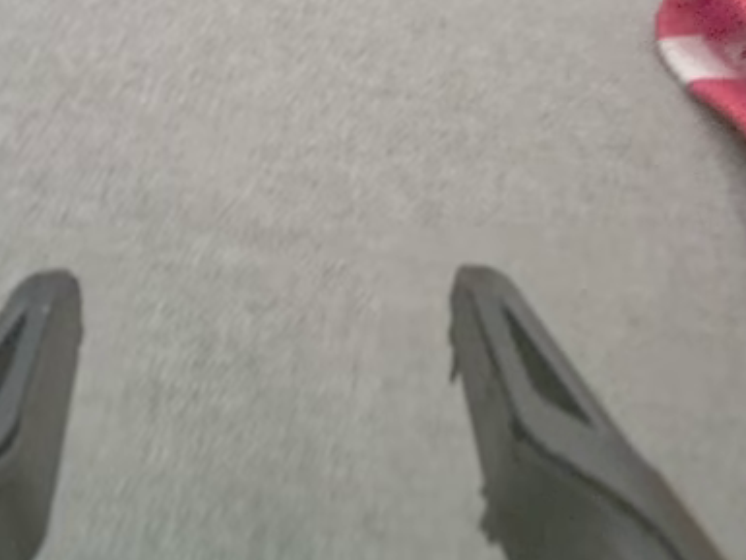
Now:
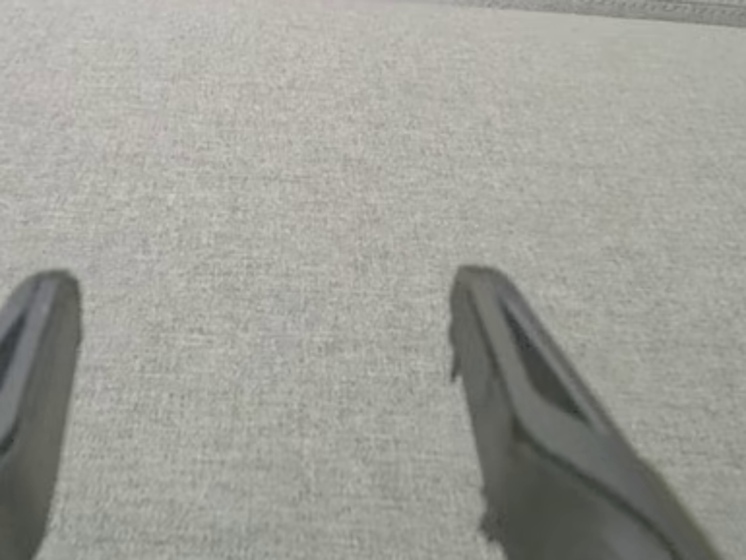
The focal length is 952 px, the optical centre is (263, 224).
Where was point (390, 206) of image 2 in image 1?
out of view
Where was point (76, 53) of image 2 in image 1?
out of view
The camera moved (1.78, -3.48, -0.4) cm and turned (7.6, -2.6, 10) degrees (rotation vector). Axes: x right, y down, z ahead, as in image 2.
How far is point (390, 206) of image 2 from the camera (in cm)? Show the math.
In image 1: out of view, so can't triangulate
Estimated depth ≈ 26.7 cm
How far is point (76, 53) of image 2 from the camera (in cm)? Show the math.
In image 1: out of view, so can't triangulate
Estimated depth ≈ 34.9 cm
